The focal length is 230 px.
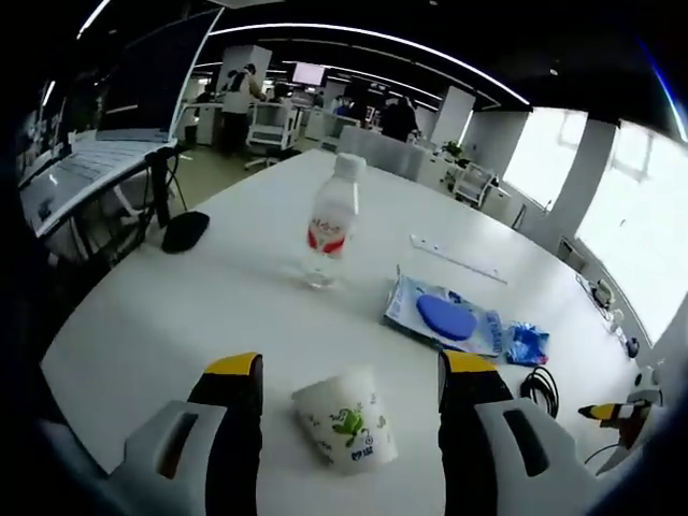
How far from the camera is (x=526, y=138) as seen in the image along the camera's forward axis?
292.5 centimetres

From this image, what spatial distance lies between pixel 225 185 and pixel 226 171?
461mm

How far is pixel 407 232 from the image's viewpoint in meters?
0.527

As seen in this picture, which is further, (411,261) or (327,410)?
(411,261)

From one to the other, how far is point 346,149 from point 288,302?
94.7 centimetres

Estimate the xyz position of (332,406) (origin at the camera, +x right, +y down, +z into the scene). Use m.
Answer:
(-0.013, 0.110, 0.137)

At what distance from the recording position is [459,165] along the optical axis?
120.26 inches

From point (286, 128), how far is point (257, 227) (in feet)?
7.974

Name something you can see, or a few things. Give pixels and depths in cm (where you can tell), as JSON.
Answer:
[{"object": "white strip", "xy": [457, 259], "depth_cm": 49.8}, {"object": "white paper cup", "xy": [344, 420], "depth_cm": 13.1}, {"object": "white table", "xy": [195, 313], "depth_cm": 21.4}, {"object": "blue packet", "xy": [444, 317], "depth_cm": 31.1}, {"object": "laptop", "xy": [102, 161]}, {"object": "small blue wrapper", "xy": [527, 344], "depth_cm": 30.3}]

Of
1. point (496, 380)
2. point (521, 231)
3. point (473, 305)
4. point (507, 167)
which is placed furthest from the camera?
point (507, 167)

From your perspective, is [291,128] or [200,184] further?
[291,128]

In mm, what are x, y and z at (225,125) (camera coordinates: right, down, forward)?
(-1874, -1942, 2609)

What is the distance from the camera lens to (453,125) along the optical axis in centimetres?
460.9

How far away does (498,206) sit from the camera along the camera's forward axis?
2857 millimetres

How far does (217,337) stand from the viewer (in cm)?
20.4

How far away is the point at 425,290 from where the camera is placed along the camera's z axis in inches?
13.90

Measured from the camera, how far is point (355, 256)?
1.286 feet

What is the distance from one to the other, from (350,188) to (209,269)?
0.721 feet
